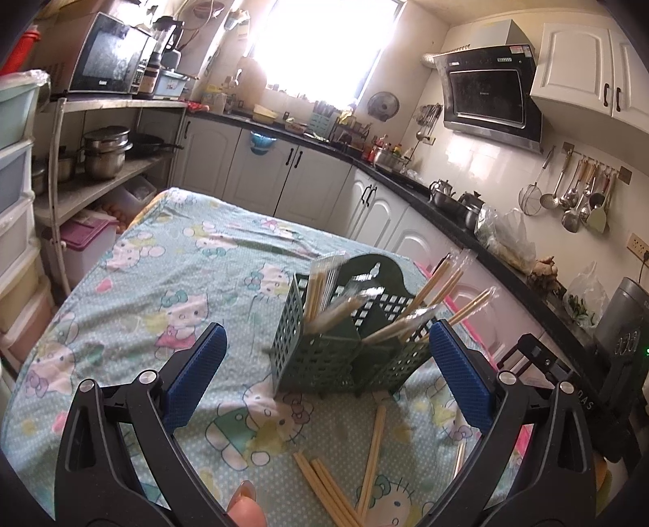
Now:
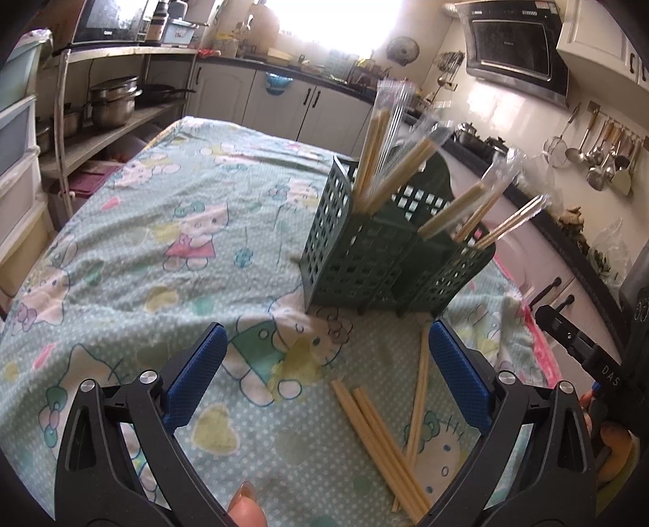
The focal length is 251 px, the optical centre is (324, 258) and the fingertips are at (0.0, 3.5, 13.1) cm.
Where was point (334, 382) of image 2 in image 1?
[296, 454]
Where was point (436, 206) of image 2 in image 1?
[391, 302]
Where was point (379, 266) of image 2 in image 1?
[332, 365]
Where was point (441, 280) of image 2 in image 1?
[393, 368]
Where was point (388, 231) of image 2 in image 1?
[336, 343]
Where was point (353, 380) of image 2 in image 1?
[312, 453]
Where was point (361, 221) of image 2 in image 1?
[312, 338]
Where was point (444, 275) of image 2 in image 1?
[394, 365]
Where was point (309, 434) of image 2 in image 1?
[275, 492]
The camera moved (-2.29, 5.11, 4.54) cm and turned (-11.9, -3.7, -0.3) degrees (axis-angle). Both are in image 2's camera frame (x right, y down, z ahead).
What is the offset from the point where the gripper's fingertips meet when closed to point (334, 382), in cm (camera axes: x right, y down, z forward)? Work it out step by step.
In image 1: (296, 454)
Lens distortion: too large to triangulate
Depth ≈ 18.1 cm
Right of the camera ≈ 0.9 cm
Down from the camera ≈ 9.8 cm
From the fingertips = (right, down, depth) - fingertips = (0.9, 9.8, 18.1) - (0.0, 3.5, 13.1) = (0.9, 6.3, 5.0) cm
Between the fingers? no
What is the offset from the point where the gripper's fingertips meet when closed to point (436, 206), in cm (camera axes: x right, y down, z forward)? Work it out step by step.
In image 1: (391, 302)
Lens distortion: too large to triangulate
Depth ≈ 26.0 cm
Right of the camera ≈ 12.8 cm
Down from the camera ≈ -5.9 cm
From the fingertips = (right, down, depth) - fingertips = (12.8, -5.9, 26.0) - (0.0, 3.5, 13.1) = (12.8, -9.4, 12.9) cm
Between the fingers? no
